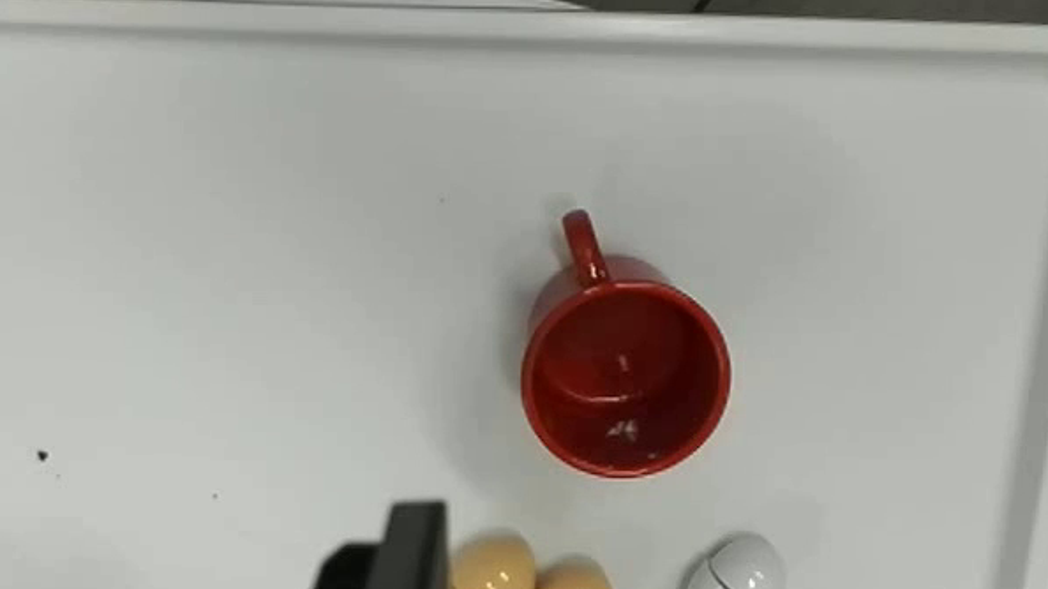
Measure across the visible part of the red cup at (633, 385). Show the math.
Real size ≈ 9.8 cm
Edges: (535, 306), (703, 441)
Apparent size = √((703 - 535)² + (441 - 306)²) = 216 px
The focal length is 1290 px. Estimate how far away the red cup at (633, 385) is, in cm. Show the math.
Distance = focal length · real size / apparent size = 1290 · 9.8 / 216 = 58.5 cm
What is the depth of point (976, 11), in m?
1.399
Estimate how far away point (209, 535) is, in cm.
67.6
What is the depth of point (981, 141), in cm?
61.0
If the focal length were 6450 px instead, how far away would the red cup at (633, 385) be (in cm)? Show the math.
Distance = focal length · real size / apparent size = 6450 · 9.8 / 216 = 292.6 cm
